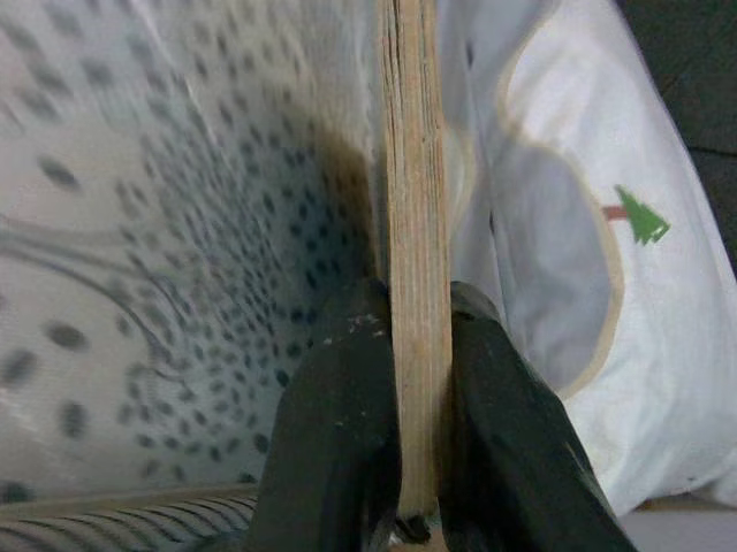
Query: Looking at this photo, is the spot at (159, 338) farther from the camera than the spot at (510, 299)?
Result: No.
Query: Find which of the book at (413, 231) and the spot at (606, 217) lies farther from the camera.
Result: The spot at (606, 217).
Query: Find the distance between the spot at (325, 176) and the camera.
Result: 207 mm.
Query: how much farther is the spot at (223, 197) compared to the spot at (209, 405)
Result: 28 mm.
